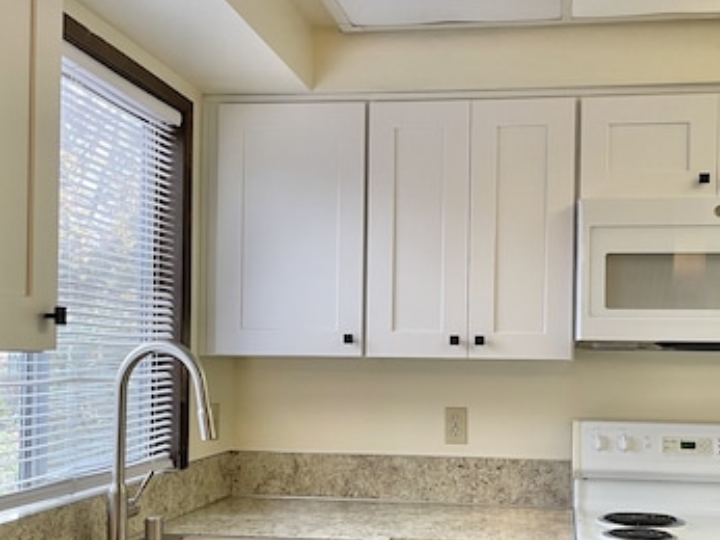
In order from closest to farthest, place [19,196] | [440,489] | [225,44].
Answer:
[19,196] → [225,44] → [440,489]

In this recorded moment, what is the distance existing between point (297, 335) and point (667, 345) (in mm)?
1078

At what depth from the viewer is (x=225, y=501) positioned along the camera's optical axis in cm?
278

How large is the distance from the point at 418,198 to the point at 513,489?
95cm

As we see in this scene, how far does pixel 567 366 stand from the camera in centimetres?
273

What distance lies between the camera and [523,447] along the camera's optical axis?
2728 millimetres

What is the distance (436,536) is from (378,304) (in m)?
0.70

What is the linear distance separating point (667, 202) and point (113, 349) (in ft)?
4.95

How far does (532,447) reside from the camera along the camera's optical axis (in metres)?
2.72

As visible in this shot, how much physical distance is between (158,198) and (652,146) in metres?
1.39

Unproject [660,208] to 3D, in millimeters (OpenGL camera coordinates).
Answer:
(823, 166, -2391)

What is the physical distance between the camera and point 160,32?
7.39ft

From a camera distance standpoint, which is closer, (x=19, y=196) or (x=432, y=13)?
(x=19, y=196)

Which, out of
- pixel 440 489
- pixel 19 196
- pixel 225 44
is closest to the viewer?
pixel 19 196

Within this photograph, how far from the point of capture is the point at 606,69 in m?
2.54

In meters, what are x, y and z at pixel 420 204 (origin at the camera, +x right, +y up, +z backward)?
(0.18, 0.19, -2.59)

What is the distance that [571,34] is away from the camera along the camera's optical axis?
257 cm

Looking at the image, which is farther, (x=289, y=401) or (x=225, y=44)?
(x=289, y=401)

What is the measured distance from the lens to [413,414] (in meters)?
2.81

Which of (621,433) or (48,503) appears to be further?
(621,433)

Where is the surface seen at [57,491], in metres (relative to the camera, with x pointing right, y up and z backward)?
(-0.66, -0.48, -1.93)

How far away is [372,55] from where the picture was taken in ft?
8.78

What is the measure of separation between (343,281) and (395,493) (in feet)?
2.34
